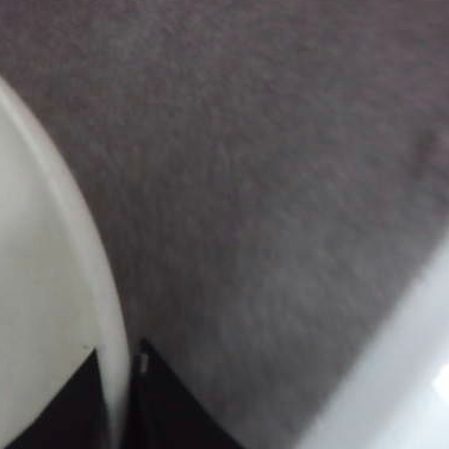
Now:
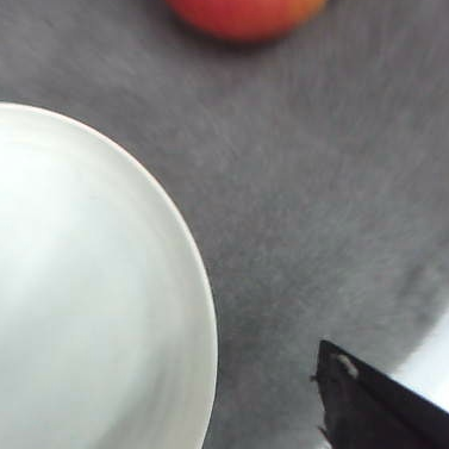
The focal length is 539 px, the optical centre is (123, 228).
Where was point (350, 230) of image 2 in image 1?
[333, 104]
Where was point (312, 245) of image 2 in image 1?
[286, 135]
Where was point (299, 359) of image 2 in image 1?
[289, 284]
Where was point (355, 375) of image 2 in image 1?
on the gripper
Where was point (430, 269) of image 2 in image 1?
[448, 136]
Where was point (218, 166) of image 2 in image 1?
[149, 54]
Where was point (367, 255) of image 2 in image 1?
[360, 133]
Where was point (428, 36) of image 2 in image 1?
out of view
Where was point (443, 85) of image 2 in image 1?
out of view
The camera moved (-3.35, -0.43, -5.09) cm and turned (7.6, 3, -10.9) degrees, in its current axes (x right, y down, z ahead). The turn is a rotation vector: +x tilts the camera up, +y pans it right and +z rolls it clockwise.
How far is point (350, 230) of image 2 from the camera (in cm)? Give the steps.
Match in image 1: (333, 104)
Lens distortion: small
Without the rotation = (333, 104) rotated by (-7.6, -3, 10.9) degrees = (310, 216)
Parallax in x = 310 - 350 = -40 px
Pixels from centre = 310 - 123 = 187 px
Depth = (focal length * move right - pixels from centre * move ahead) / parallax = (539 * (-3.35) - 187 * (-5.09)) / (-40) = (-1805.65 - (-951.83)) / (-40) = -853.82 / (-40) = 21.3 cm
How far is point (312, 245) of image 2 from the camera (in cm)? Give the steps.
Match in image 1: (286, 135)
Lens distortion: small
Without the rotation = (286, 135) rotated by (-7.6, -3, 10.9) degrees = (262, 237)
Parallax in x = 262 - 312 = -50 px
Pixels from centre = 262 - 123 = 139 px
Depth = (focal length * move right - pixels from centre * move ahead) / parallax = (539 * (-3.35) - 139 * (-5.09)) / (-50) = (-1805.65 - (-707.51)) / (-50) = -1098.14 / (-50) = 22.0 cm
